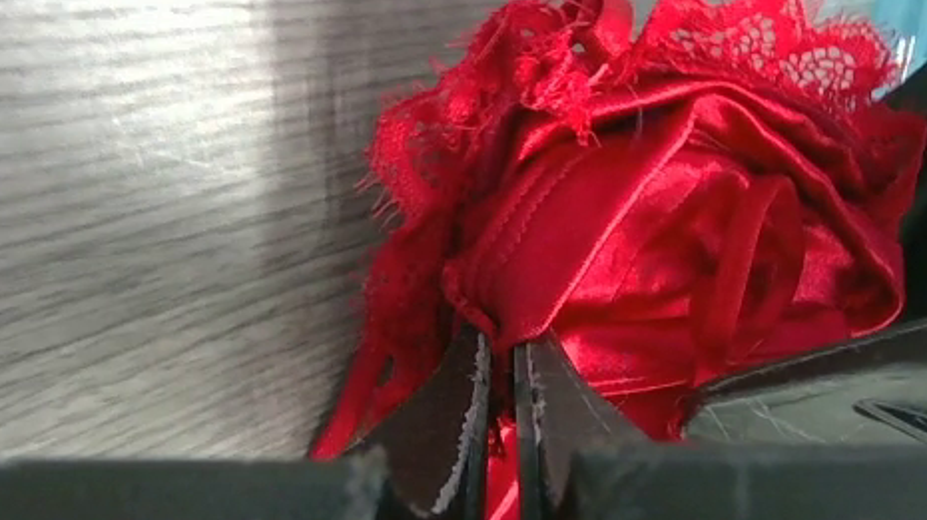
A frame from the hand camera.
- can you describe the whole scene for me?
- a crumpled piece of shiny red fabric with lacy, frayed edges and thin straps is bunched up on a grey wood-grain surface. the dark jaws of a gripper reach in from the bottom, right up against the fabric. there's some dark and greyish material on the right and a bit of light blue in the top right corner.
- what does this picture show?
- a gripper's dark jaws at a bunched-up red satiny garment with lace trim, on a grey wood-grain surface.
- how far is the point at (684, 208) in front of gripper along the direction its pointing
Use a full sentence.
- For the fingertips to be even with the point at (684, 208), the arm must advance 1.4 cm.
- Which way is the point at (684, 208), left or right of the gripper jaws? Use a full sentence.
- From the hand's current position, the point at (684, 208) is to the right.
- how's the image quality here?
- it's a bit soft and grainy, with a bright glare on the left side of the surface.
